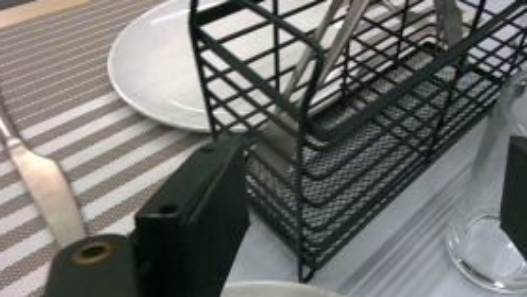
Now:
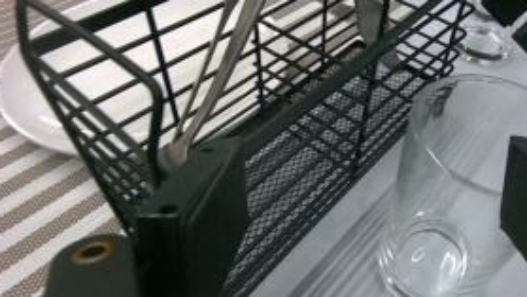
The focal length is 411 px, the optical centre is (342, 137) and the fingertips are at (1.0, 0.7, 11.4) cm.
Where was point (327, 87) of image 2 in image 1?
[418, 76]
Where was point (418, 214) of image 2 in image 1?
[485, 202]
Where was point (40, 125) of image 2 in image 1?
[147, 99]
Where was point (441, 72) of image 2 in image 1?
[507, 74]
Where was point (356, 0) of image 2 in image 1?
[442, 0]
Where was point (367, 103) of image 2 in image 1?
[452, 90]
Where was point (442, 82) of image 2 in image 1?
[522, 75]
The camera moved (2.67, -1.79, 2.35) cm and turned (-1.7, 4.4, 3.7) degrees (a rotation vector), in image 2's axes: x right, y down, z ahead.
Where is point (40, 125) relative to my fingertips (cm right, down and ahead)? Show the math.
Match in image 1: (147, 99)
Lens distortion: small
Corrected for the turn = (147, 99) rotated by (1.7, -4.4, -3.7) degrees = (104, 99)
Parallax in x = 104 - 40 = 64 px
Pixels from centre = 104 - 342 = -238 px
Depth = (focal length * move right - pixels from centre * move ahead) / parallax = (411 * 2.67 - (-238) * 2.35) / 64 = (1097.37 - (-559.3)) / 64 = 1656.67 / 64 = 25.9 cm
Right of the camera ~ -19.3 cm
Down from the camera ~ -0.7 cm
Offset = (right, down, depth) - fingertips = (-19.3, -0.7, 25.9) - (1.0, 0.7, 11.4) = (-20.3, -1.4, 14.5) cm
Is that point where the fingertips would close? no
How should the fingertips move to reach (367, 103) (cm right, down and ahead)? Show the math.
Match in image 1: (452, 90)
Lens distortion: small
Corrected for the turn = (452, 90) rotated by (1.7, -4.4, -3.7) degrees = (416, 73)
Parallax in x = 416 - 367 = 49 px
Pixels from centre = 416 - 342 = 74 px
Depth = (focal length * move right - pixels from centre * move ahead) / parallax = (411 * 2.67 - 74 * 2.35) / 49 = (1097.37 - 173.9) / 49 = 923.47 / 49 = 18.8 cm
Right of the camera = (x - centre x) * depth / focal length = (367 - 342) * 18.8 / 411 = 1.1 cm
Down from the camera = (y - centre y) * depth / focal length = (103 - 137) * 18.8 / 411 = -1.6 cm
Offset = (right, down, depth) - fingertips = (1.1, -1.6, 18.8) - (1.0, 0.7, 11.4) = (0.1, -2.3, 7.4) cm
Is that point where the fingertips would close? no
